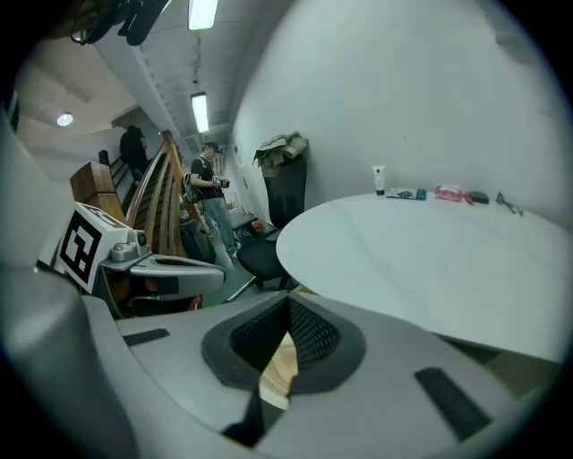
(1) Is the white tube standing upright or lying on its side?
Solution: Standing upright
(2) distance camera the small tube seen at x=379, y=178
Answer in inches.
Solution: Approx. 17.9 inches
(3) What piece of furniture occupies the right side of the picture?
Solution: A white table
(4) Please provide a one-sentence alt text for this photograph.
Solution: A wide-angle view from a gripper shows a white table holding a few small items, with a black chair and a standing person in the background.
